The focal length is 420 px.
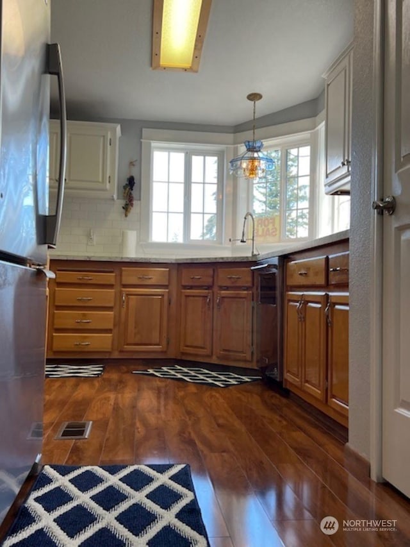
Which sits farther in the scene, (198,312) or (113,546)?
(198,312)

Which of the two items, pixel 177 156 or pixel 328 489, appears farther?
pixel 177 156

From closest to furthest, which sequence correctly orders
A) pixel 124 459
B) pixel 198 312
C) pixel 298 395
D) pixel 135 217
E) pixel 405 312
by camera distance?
1. pixel 405 312
2. pixel 124 459
3. pixel 298 395
4. pixel 198 312
5. pixel 135 217

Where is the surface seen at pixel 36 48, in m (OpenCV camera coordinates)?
(-0.48, -0.65, 1.21)

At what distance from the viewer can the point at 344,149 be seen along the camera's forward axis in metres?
2.52

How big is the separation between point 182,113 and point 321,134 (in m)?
1.44

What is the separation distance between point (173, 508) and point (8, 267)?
2.63 feet

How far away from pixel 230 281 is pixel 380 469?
6.85ft

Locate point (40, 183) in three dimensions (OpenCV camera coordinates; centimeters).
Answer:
(-51, -28, 130)

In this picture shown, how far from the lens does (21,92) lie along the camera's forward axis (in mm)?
1043

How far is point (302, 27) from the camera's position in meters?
2.99

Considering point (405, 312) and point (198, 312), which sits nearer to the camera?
point (405, 312)

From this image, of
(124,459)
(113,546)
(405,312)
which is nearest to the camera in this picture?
(113,546)

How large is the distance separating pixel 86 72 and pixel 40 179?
9.21ft

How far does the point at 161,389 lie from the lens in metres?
2.71

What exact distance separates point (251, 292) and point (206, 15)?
1.92m

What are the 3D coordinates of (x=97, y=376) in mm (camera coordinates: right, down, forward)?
(-788, 758, 3072)

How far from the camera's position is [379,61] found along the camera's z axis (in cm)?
146

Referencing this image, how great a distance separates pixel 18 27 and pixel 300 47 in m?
2.78

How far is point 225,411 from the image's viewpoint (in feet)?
7.28

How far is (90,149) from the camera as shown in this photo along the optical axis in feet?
13.5

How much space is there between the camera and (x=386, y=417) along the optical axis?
1.38 m

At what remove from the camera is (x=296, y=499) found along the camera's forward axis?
127 centimetres
